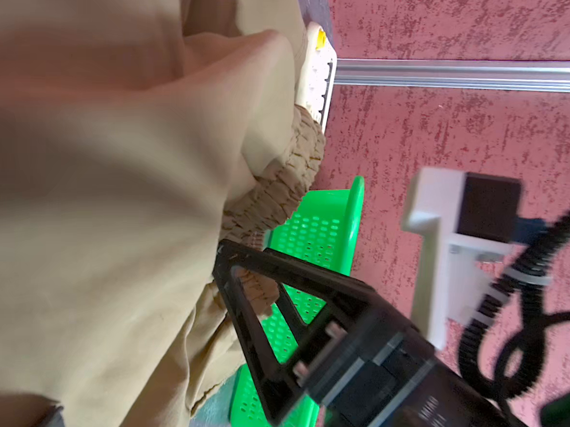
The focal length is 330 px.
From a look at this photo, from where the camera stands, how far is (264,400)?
0.433 feet

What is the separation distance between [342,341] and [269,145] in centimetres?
9.8

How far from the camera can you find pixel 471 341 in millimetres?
185

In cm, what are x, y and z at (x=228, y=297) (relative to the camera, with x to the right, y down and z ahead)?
(-2.8, 3.9, 15.6)

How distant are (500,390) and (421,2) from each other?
52.3 cm

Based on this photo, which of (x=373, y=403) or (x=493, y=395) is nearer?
(x=373, y=403)

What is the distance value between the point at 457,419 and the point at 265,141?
15.2cm

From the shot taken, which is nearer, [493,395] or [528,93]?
[493,395]

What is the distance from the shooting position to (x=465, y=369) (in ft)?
0.617

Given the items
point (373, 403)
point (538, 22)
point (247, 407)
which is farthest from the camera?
point (538, 22)

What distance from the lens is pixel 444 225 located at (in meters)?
0.177

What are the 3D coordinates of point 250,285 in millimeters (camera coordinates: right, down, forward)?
(-21, 39, 183)

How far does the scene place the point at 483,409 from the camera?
168 mm

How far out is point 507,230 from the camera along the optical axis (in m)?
0.173

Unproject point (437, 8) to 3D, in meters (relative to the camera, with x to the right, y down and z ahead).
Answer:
(0.214, -0.277, 0.549)

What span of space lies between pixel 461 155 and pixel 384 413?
627mm

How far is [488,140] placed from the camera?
671 millimetres

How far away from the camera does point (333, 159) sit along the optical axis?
0.722 m

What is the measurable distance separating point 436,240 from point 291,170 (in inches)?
3.22

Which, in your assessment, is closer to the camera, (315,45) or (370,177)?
(315,45)

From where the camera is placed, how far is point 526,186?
2.126 ft

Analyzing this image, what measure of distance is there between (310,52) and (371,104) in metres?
0.355

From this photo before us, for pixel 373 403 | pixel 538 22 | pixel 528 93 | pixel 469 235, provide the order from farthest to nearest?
pixel 528 93 > pixel 538 22 > pixel 469 235 > pixel 373 403
